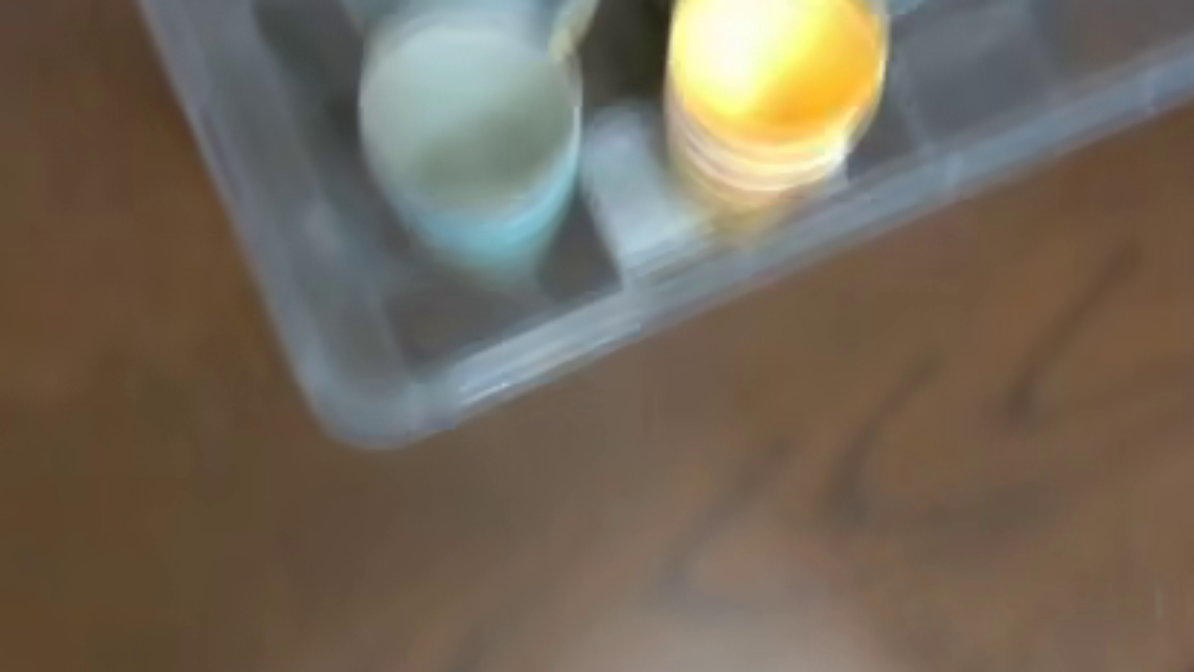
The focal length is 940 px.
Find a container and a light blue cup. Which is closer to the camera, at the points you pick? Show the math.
Container: at (1097, 18), depth ≈ 47.1 cm
Light blue cup: at (468, 99), depth ≈ 32.9 cm
Comparison: 32.9 < 47.1
Answer: light blue cup
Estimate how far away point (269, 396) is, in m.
0.448
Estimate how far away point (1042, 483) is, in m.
0.454
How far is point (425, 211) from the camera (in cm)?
33.2
